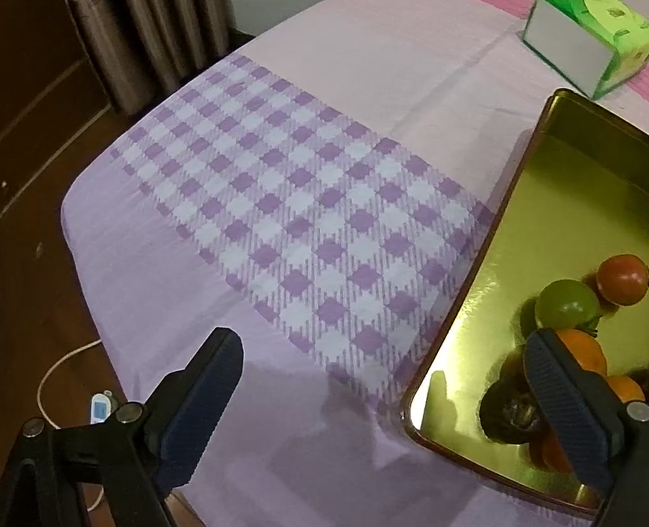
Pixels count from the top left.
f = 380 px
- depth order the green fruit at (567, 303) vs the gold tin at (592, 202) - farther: the gold tin
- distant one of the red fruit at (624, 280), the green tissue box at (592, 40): the green tissue box
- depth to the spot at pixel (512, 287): 20.3 cm
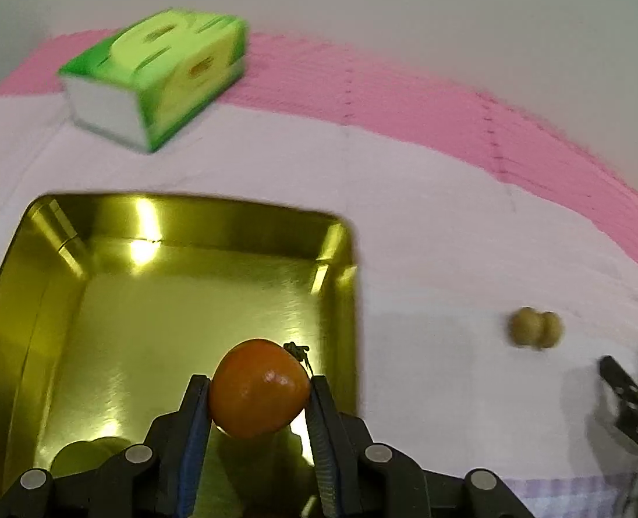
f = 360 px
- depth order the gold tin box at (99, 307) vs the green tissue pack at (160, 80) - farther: the green tissue pack
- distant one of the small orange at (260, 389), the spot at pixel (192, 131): the spot at pixel (192, 131)
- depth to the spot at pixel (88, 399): 14.9 cm
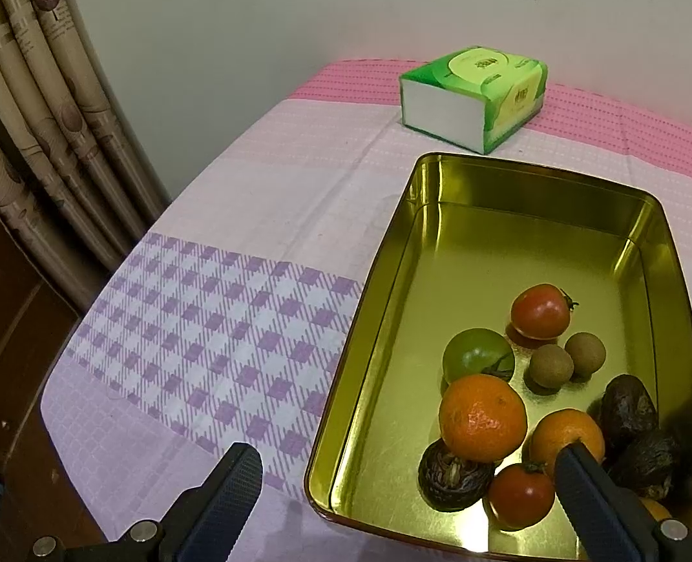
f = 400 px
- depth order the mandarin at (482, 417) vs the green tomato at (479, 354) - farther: the green tomato
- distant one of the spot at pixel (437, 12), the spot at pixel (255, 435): the spot at pixel (437, 12)
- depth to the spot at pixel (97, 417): 24.0 cm
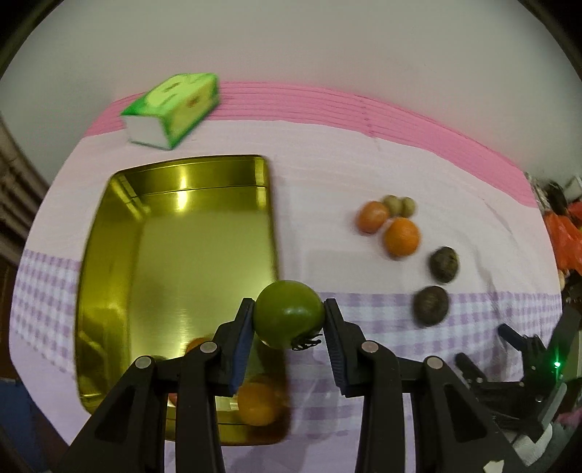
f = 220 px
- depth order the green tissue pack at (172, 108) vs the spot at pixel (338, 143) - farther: the spot at pixel (338, 143)
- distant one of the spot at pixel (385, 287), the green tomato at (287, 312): the spot at pixel (385, 287)
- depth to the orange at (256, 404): 12.7 cm
